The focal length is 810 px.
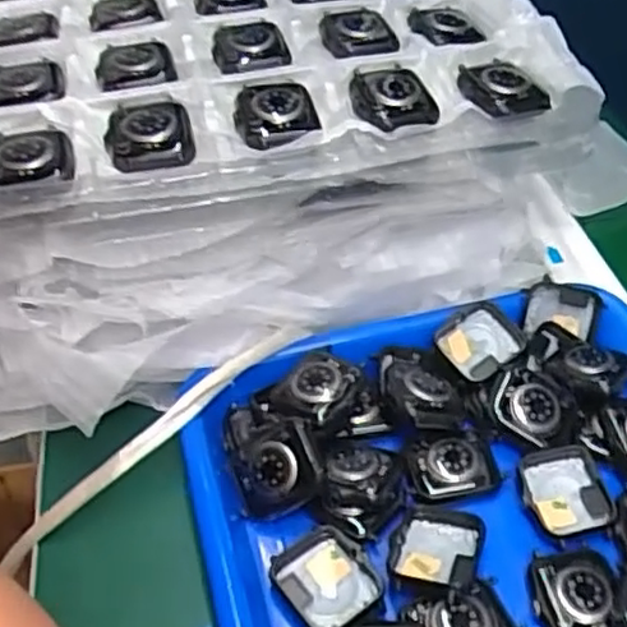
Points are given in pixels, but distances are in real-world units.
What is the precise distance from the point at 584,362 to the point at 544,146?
113 mm

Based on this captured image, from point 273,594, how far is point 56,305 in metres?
0.167

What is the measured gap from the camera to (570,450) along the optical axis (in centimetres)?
38.2

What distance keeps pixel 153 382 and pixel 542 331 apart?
209 mm

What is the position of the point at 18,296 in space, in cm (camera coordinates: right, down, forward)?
(-13.4, -0.8, 38.1)

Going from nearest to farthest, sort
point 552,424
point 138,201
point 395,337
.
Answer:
point 138,201 → point 552,424 → point 395,337

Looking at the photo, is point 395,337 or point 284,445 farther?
point 395,337

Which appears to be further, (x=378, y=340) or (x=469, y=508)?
(x=378, y=340)

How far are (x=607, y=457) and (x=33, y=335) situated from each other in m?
0.277

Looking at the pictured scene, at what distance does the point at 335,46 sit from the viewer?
0.437 m

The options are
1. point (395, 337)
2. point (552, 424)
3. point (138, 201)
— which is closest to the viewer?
point (138, 201)

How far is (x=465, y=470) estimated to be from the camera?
0.382 meters

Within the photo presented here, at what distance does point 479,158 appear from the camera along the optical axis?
0.388 meters

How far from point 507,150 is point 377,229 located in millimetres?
76

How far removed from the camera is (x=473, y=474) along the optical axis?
382 mm

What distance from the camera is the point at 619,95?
1.047m

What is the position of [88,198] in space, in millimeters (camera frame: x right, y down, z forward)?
(-95, -49, 349)

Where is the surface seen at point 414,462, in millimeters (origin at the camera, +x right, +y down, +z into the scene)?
(48, 71, 387)

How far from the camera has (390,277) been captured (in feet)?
1.386

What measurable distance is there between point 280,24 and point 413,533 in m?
0.279

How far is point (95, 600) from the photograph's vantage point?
15.86 inches

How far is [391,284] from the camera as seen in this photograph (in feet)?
1.392

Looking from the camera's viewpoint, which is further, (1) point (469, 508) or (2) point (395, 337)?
(2) point (395, 337)
